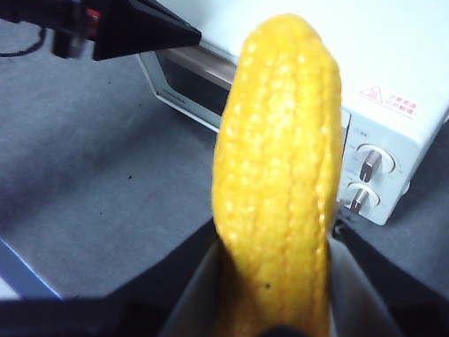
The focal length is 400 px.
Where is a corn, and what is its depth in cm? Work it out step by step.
Location: (277, 159)
Edges: (212, 186), (337, 191)
Apparent size = √((337 - 212)² + (191 - 186)²) = 125 px
Actual size ≈ 3.4 cm
Distance from the camera = focal length × actual size / apparent size = 400 × 3.4 / 125 = 10.9 cm
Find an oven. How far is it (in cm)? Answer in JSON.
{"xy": [357, 26], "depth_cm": 39.4}
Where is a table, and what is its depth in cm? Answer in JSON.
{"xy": [102, 194], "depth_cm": 52.9}
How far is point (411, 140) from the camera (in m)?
0.32
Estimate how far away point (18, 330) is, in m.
0.05
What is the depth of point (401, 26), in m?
0.39
